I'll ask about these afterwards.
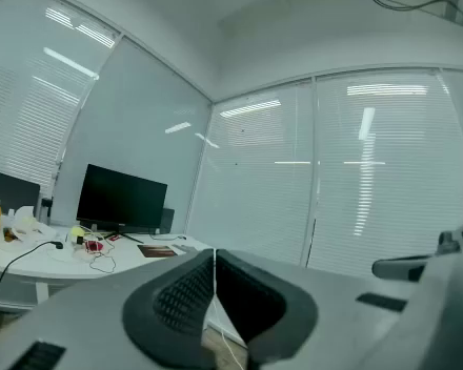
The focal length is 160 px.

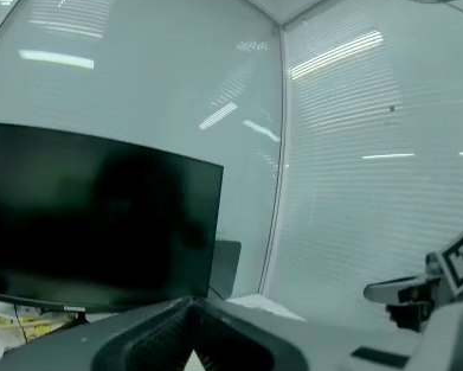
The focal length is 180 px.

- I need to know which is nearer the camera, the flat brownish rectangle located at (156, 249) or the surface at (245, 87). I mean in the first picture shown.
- The flat brownish rectangle located at (156, 249)
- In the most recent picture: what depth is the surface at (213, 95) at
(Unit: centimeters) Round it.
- 67 centimeters
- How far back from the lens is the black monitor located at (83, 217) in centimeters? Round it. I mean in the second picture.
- 26 centimeters
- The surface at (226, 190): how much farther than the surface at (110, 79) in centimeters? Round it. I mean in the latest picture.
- 25 centimeters
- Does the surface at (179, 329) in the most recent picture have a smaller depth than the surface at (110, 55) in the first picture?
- Yes
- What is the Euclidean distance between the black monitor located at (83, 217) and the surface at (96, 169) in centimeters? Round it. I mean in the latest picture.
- 10 centimeters
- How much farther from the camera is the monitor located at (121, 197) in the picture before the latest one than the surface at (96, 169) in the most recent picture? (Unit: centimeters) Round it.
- 64 centimeters
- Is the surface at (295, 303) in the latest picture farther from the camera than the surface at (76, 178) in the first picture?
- No
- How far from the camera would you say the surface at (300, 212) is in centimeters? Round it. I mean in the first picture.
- 109 centimeters
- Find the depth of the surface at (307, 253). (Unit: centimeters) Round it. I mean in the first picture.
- 100 centimeters
